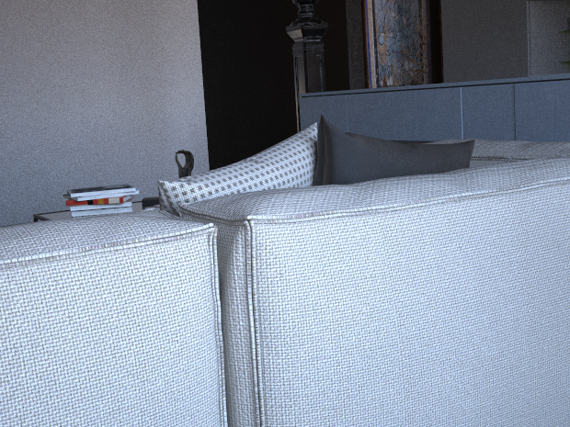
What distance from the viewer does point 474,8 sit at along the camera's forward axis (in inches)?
265

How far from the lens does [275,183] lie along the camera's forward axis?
165cm

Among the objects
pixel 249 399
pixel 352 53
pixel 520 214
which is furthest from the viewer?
pixel 352 53

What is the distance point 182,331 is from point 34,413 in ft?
0.80

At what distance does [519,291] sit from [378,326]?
12.5 inches

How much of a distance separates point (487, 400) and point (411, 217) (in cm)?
36

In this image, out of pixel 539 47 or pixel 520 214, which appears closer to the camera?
pixel 520 214

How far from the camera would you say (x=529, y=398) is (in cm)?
154

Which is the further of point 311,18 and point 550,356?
point 311,18

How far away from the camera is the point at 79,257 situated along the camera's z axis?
3.73ft

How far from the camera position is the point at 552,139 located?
331 centimetres

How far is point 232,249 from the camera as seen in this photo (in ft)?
4.21

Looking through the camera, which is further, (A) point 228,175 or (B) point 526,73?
(B) point 526,73

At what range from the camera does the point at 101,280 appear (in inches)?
45.0

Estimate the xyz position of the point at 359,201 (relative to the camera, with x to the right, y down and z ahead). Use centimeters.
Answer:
(13, -2, 142)

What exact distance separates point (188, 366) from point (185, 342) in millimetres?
37

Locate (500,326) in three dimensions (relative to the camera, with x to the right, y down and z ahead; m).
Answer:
(0.38, 0.20, 1.49)

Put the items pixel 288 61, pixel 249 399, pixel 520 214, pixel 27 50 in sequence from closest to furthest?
pixel 249 399 → pixel 520 214 → pixel 27 50 → pixel 288 61

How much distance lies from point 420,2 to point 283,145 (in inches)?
258

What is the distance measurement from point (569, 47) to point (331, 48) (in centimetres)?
220

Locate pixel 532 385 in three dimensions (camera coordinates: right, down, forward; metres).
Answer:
(0.45, 0.32, 1.54)

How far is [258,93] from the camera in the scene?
29.9ft

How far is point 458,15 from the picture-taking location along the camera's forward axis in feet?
22.6
